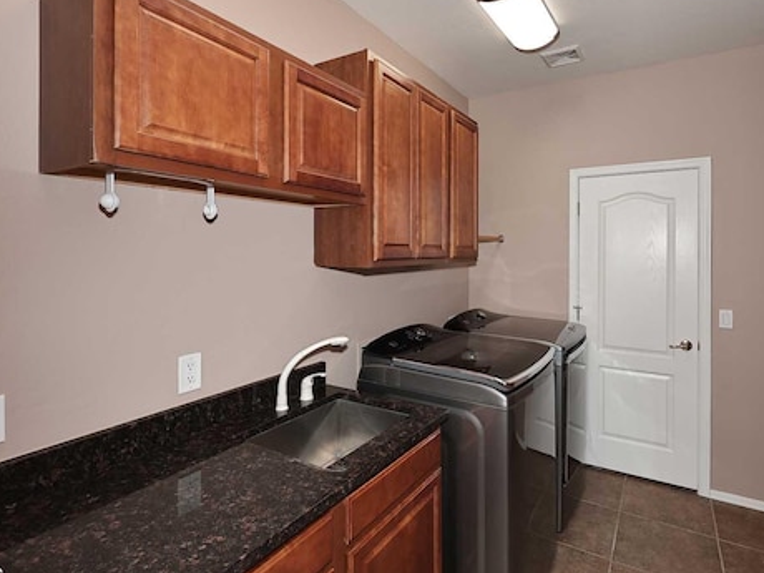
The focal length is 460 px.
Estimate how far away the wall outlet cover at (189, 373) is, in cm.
146.9
